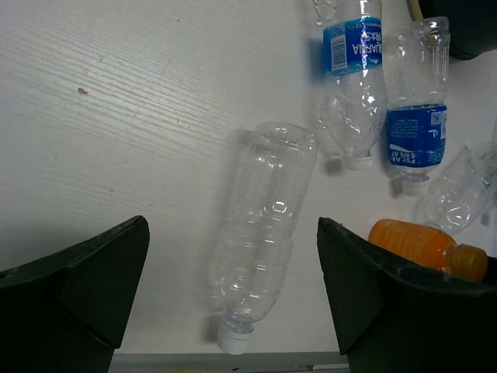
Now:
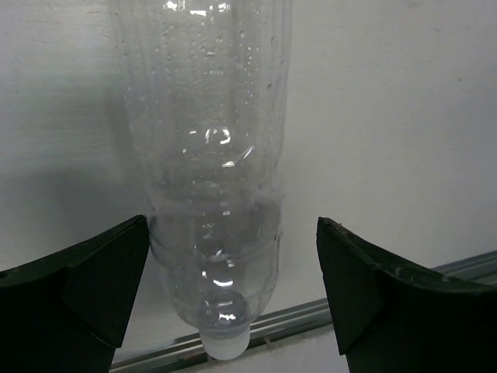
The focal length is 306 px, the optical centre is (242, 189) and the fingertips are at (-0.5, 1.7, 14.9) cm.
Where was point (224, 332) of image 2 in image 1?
[237, 325]
